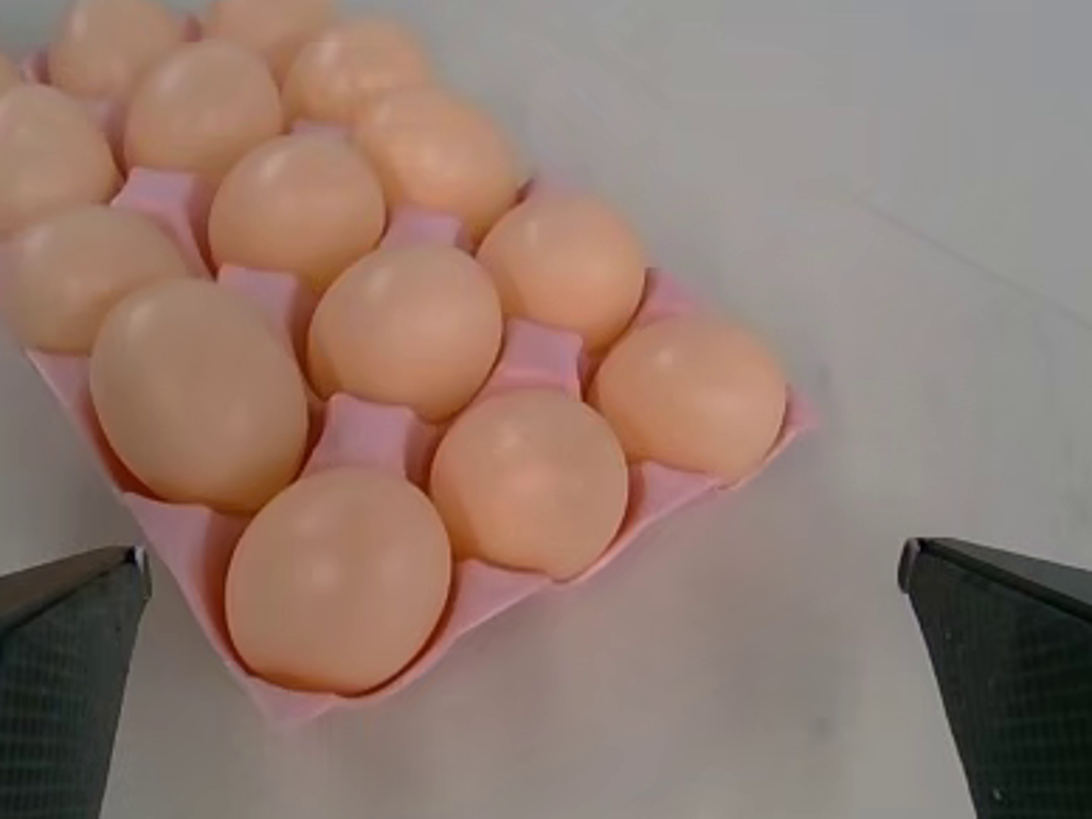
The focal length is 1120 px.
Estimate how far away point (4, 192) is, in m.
0.270
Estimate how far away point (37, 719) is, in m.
0.076
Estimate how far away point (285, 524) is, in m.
0.200
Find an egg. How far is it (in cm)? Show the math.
Location: (339, 575)
Endpoints: (324, 692), (352, 468)
Span in the image = sqrt((352 - 324)^2 + (692 - 468)^2) = 226 px
True span ≈ 4.1 cm
Distance from the camera = focal length * true span / span in the image = 1120 * 4.1 / 226 = 20.3 cm
